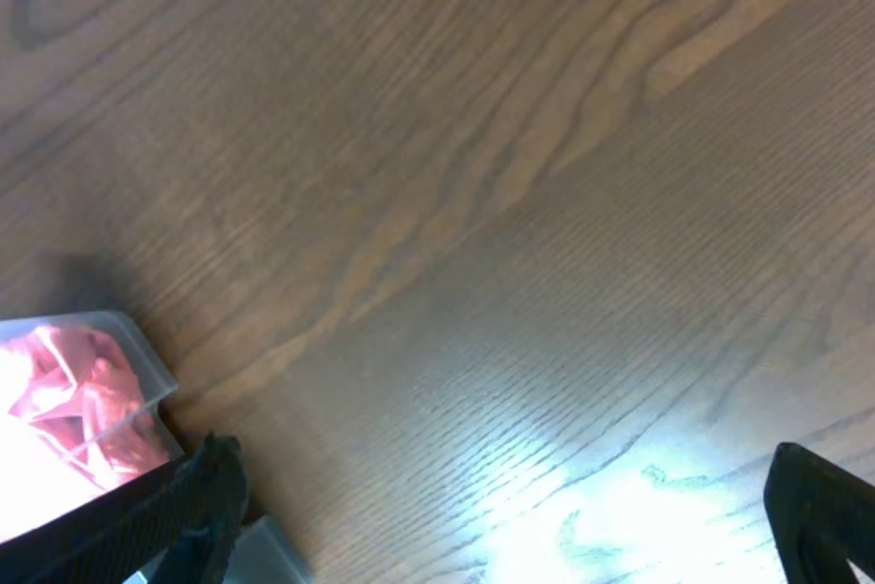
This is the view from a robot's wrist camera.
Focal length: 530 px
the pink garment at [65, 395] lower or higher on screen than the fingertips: higher
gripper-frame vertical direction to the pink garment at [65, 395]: down
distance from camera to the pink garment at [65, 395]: 27.8 cm
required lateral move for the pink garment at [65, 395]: left
